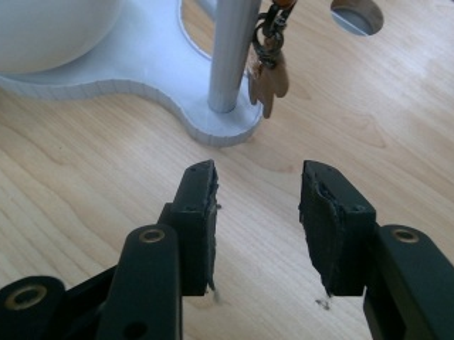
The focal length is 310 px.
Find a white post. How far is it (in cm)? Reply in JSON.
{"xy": [236, 14], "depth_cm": 13.5}
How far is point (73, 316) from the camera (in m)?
0.061
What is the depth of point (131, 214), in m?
0.192
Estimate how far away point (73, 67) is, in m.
0.204
